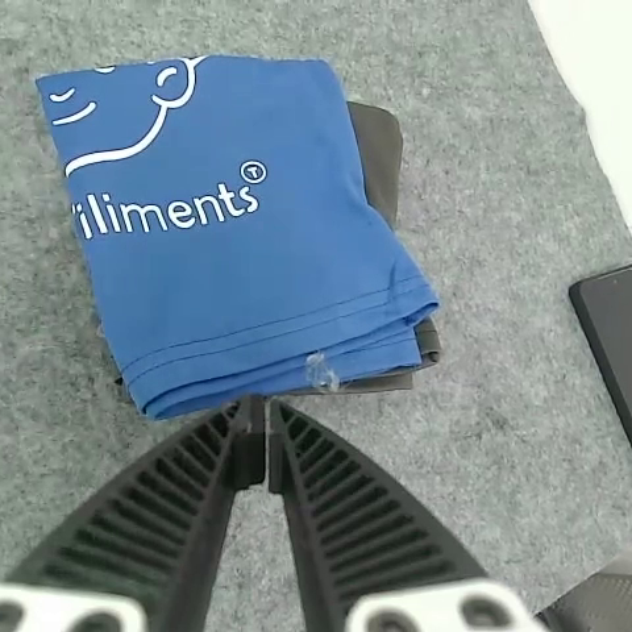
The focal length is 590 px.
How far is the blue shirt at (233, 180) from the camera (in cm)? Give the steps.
Physical size ≈ 16.8 cm
Endpoints: (201, 56), (288, 389)
Size in the image = √((288 − 201)² + (389 − 56)²) = 344 px
Distance = focal length × physical size ÷ size in the image = 590 × 16.8 ÷ 344 = 28.8 cm
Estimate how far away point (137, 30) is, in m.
0.32
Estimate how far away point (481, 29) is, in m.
0.45
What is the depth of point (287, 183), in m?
0.29
